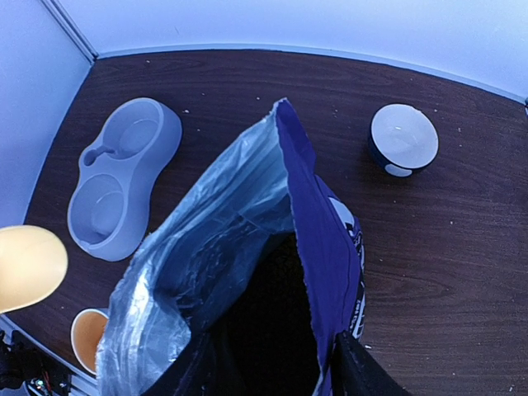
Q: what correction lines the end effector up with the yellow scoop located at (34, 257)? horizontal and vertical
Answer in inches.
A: 5.6 inches to the left, 0.1 inches up
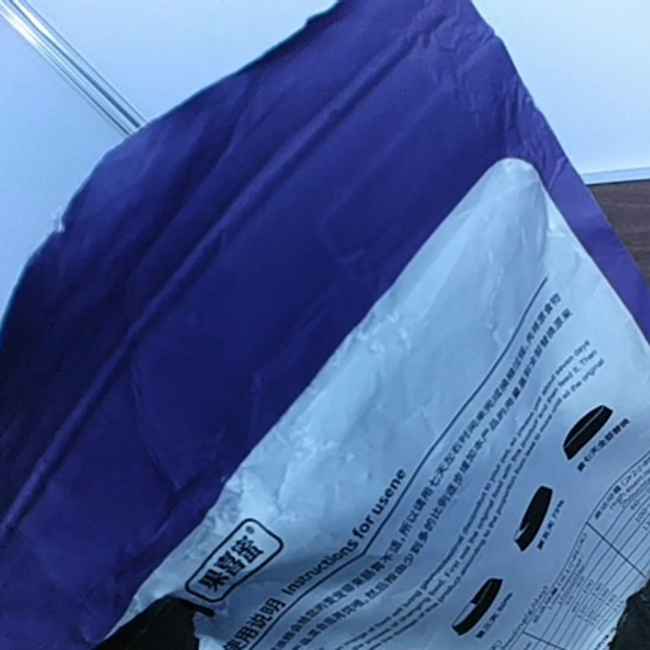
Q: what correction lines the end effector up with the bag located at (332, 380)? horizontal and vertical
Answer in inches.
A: 0.5 inches to the left, 2.0 inches up
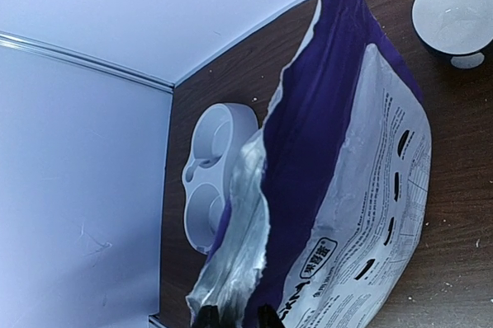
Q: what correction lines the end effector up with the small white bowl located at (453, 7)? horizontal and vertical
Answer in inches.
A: 10.6 inches to the right, 6.9 inches up
